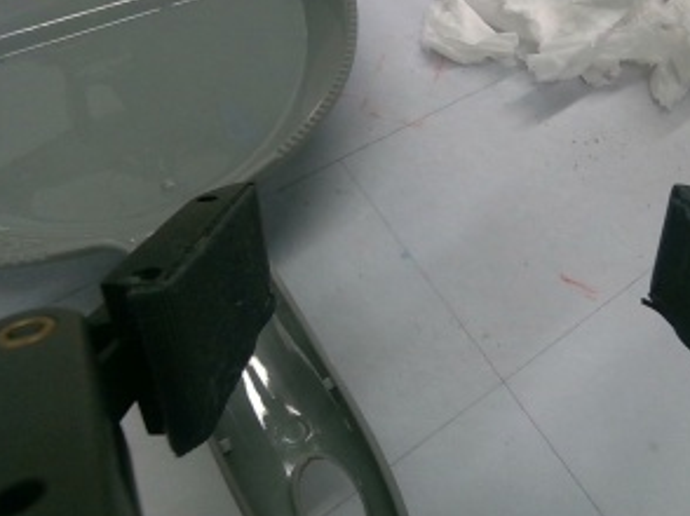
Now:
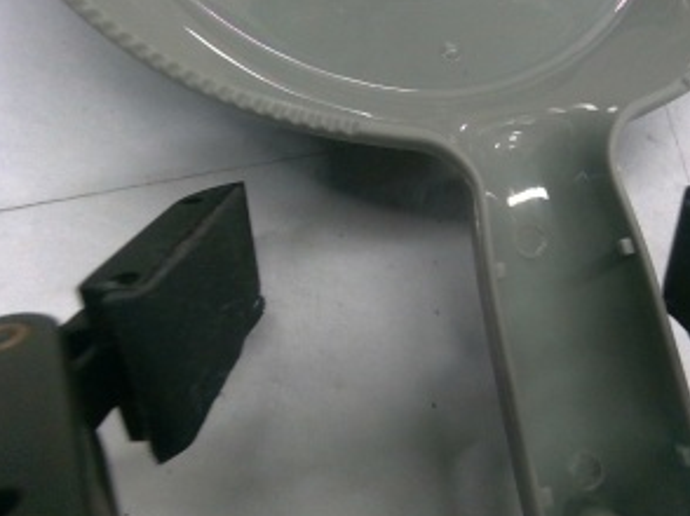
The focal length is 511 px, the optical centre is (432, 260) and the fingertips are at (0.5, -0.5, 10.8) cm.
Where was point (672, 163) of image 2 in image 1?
[360, 202]
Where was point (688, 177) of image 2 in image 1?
[376, 207]
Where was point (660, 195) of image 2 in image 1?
[357, 228]
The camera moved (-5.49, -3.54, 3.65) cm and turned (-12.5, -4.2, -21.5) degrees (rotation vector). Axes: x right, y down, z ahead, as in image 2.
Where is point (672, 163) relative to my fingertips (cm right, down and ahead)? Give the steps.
Match in image 1: (360, 202)
Lens distortion: small
Corrected for the turn = (360, 202) rotated by (12.5, 4.2, 21.5) degrees = (443, 71)
Parallax in x = 443 - 672 = -229 px
Pixels from centre = 443 - 432 = 11 px
Depth = (focal length · move right - pixels from centre · move ahead) / parallax = (511 · (-5.49) - 11 · 3.65) / (-229) = (-2805.39 - 40.15) / (-229) = -2845.54 / (-229) = 12.4 cm
Right of the camera = (x - centre x) · depth / focal length = (672 - 432) · 12.4 / 511 = 5.8 cm
Down from the camera = (y - centre y) · depth / focal length = (163 - 260) · 12.4 / 511 = -2.4 cm
Offset = (right, down, depth) - fingertips = (5.8, -2.4, 12.4) - (0.5, -0.5, 10.8) = (5.3, -1.9, 1.6) cm
If I closed now, would that point be between the fingertips? no
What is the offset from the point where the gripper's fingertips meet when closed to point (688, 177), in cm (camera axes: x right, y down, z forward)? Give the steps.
Match in image 1: (376, 207)
Lens distortion: small
Corrected for the turn = (376, 207) rotated by (12.5, 4.2, 21.5) degrees = (457, 82)
Parallax in x = 457 - 688 = -231 px
Pixels from centre = 457 - 432 = 25 px
Depth = (focal length · move right - pixels from centre · move ahead) / parallax = (511 · (-5.49) - 25 · 3.65) / (-231) = (-2805.39 - 91.25) / (-231) = -2896.64 / (-231) = 12.5 cm
Right of the camera = (x - centre x) · depth / focal length = (688 - 432) · 12.5 / 511 = 6.3 cm
Down from the camera = (y - centre y) · depth / focal length = (177 - 260) · 12.5 / 511 = -2.0 cm
Offset = (right, down, depth) - fingertips = (6.3, -2.0, 12.5) - (0.5, -0.5, 10.8) = (5.8, -1.5, 1.7) cm
If I closed now, would that point be between the fingertips? no
